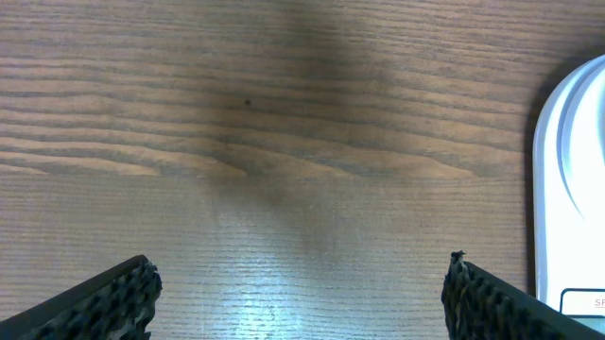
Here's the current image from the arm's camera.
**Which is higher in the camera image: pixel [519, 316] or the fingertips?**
The fingertips are higher in the camera image.

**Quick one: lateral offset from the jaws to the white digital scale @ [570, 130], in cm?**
Best guess: 17.0 cm right.

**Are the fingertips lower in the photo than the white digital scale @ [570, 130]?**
Yes.

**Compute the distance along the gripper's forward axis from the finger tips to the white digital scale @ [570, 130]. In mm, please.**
Still 114 mm.

